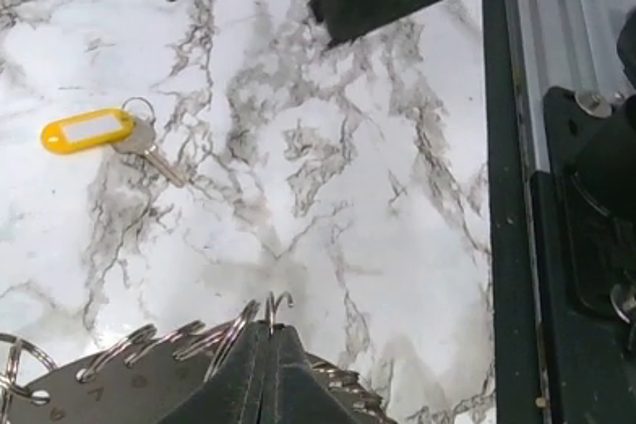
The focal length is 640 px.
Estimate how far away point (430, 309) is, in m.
0.333
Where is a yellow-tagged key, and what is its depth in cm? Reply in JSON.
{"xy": [106, 125], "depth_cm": 34.1}
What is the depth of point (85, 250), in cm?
29.9
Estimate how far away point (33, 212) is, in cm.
30.4
